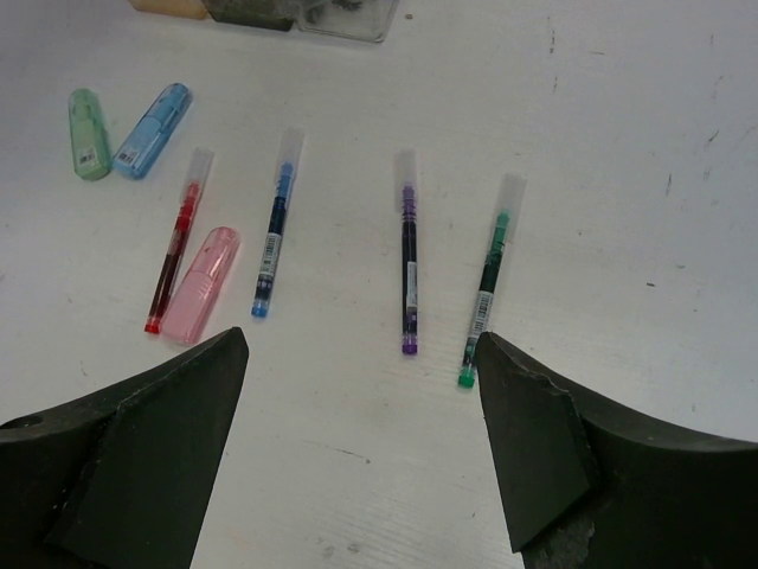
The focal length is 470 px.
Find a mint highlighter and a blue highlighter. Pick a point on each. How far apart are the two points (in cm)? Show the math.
Mint highlighter: at (87, 133), depth ≈ 36.6 cm
Blue highlighter: at (154, 130), depth ≈ 35.5 cm
Offset across the image ≈ 6.0 cm
Depth offset = 36.6 - 35.5 = 1.1 cm
Distance = √(offset across the image² + depth offset²) = √(6.0² + 1.1²) = 6.1 cm
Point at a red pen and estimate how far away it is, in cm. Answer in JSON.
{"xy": [175, 255], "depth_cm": 33.4}
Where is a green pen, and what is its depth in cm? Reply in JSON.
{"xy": [486, 285], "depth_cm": 29.0}
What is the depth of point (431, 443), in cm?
27.5
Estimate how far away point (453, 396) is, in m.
0.28
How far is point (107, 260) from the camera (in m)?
0.34
